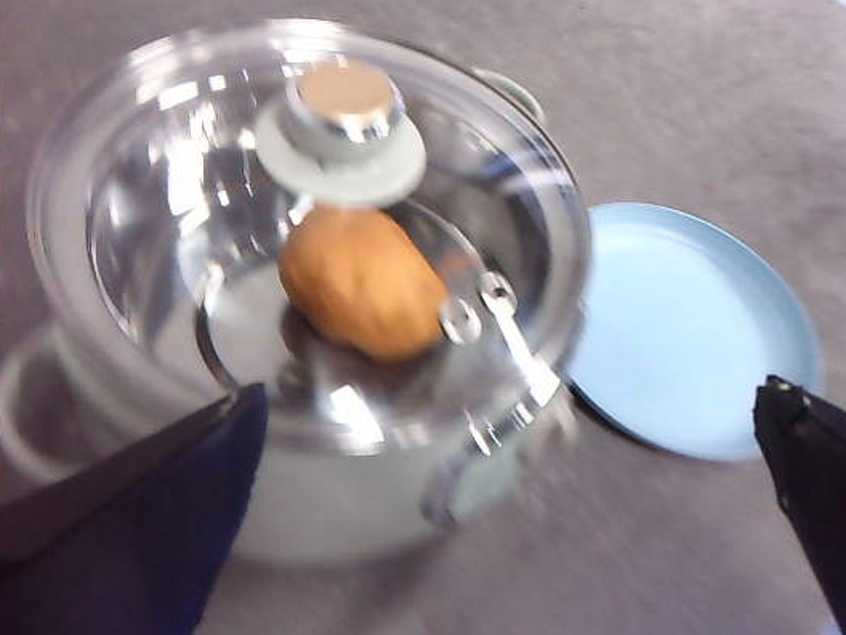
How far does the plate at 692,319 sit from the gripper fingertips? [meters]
Approx. 0.405 meters.
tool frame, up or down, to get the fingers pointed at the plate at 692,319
Down.
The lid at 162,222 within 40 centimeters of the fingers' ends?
Yes.
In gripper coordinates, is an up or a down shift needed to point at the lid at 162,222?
Down.
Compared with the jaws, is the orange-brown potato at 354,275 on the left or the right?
Left.
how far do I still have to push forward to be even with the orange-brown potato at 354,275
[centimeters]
Approx. 21.1 centimeters.
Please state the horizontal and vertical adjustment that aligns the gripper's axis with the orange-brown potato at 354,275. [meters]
Left: 0.077 meters, then down: 0.060 meters.
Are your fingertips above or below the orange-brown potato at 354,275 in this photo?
Below.
